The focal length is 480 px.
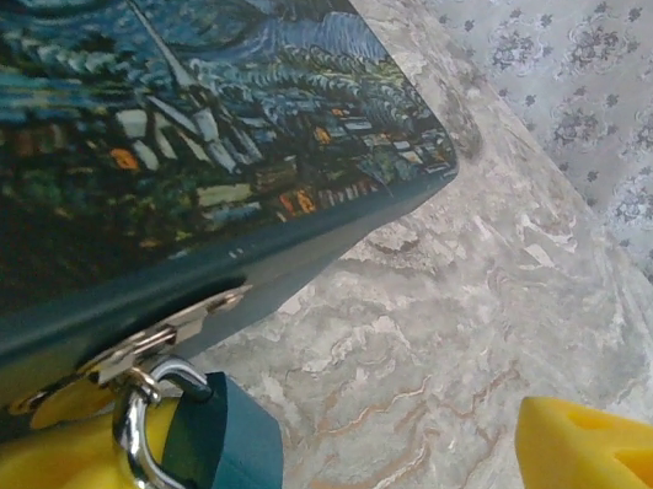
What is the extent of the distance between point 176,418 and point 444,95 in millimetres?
367

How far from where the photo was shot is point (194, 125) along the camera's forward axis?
0.210 ft

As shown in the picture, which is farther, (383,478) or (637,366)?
(637,366)

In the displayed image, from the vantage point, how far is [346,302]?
177 millimetres

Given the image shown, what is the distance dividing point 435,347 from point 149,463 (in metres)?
0.148

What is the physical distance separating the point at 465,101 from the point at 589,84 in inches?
8.22

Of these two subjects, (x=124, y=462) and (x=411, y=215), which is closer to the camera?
(x=124, y=462)

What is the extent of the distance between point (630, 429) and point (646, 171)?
1.840 ft

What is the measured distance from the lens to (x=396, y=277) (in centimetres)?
20.7

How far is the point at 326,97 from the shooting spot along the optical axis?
87 millimetres

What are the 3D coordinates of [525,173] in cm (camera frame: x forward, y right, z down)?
(41.9, 17.7, -6.3)

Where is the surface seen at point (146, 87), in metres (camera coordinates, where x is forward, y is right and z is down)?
(0.062, -0.023, -0.020)

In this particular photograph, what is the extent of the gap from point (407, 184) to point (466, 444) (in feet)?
0.418

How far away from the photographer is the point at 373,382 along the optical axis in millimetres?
163

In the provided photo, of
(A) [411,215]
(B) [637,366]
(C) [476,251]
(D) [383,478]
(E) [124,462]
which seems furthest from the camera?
(B) [637,366]

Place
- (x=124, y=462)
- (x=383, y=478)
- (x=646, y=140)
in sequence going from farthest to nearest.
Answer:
(x=646, y=140)
(x=383, y=478)
(x=124, y=462)

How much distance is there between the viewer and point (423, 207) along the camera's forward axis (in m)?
0.259

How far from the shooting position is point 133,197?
5.3 cm

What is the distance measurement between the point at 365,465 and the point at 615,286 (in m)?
0.362

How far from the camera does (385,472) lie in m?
0.146

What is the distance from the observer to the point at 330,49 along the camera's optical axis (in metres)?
0.097

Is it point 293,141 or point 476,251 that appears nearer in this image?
point 293,141

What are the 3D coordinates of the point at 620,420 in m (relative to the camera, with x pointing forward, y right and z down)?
(0.076, 0.048, 0.029)
